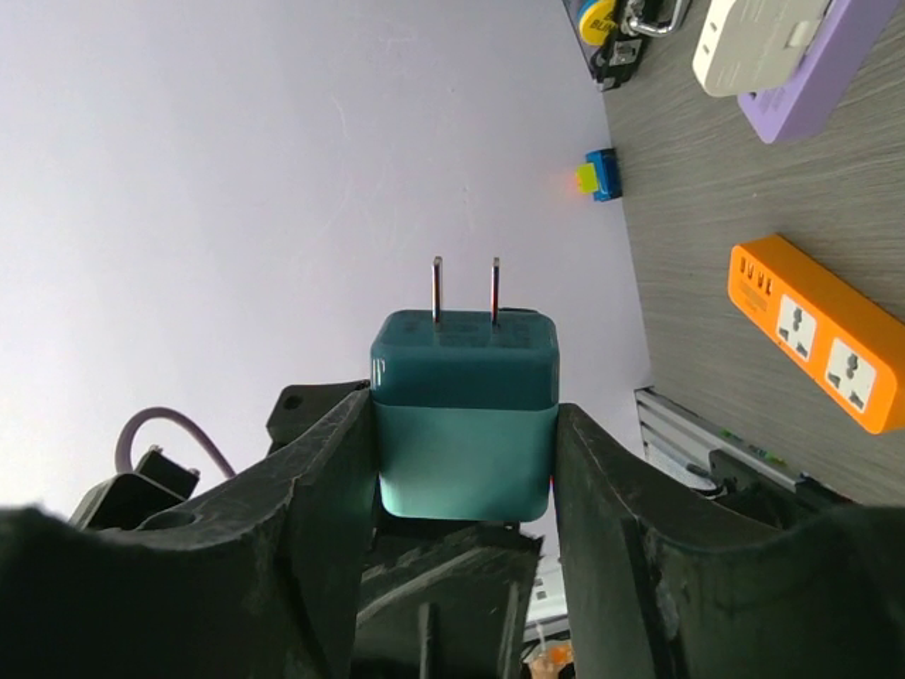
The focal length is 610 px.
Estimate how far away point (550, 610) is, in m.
0.78
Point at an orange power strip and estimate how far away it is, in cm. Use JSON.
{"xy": [835, 333], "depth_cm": 35.0}
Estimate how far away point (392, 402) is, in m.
0.13
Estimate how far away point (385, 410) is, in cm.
13.2
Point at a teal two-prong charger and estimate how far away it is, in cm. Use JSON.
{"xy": [464, 419], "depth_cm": 13.1}
